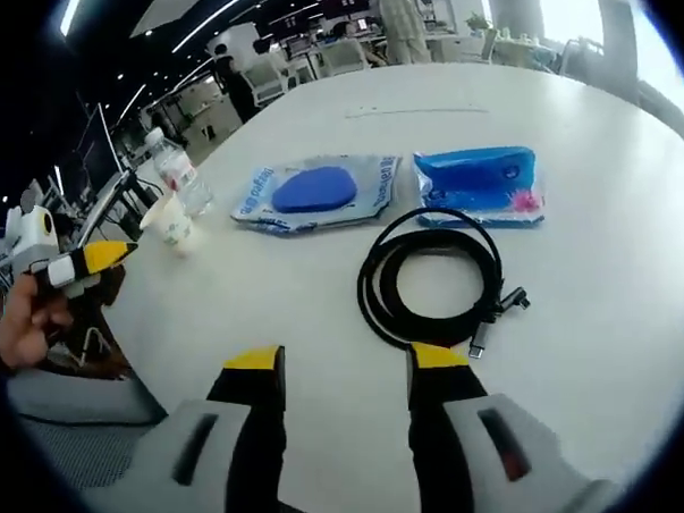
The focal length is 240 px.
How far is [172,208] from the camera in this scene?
0.856ft

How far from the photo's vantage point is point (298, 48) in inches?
94.30

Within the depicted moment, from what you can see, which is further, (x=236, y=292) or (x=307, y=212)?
(x=307, y=212)

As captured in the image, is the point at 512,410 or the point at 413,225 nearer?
the point at 512,410

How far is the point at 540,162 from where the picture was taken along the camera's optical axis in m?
0.209

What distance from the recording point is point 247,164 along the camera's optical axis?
0.435 meters

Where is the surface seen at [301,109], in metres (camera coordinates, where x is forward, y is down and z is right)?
(0.584, -0.417, -0.118)

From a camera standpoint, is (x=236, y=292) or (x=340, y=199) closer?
(x=236, y=292)

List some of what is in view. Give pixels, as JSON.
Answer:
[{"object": "black cable coil", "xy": [432, 276]}]

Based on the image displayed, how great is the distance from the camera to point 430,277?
176 millimetres

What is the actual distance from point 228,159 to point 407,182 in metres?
0.456

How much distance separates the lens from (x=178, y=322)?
227mm

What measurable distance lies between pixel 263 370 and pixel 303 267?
0.148 m

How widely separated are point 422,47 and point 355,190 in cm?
261.2

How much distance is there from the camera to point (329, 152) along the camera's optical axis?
0.349 meters

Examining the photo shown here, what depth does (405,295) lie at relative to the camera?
0.572ft

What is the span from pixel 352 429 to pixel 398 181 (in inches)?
9.64

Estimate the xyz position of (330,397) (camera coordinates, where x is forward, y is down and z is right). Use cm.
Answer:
(14.3, 9.7, -0.8)
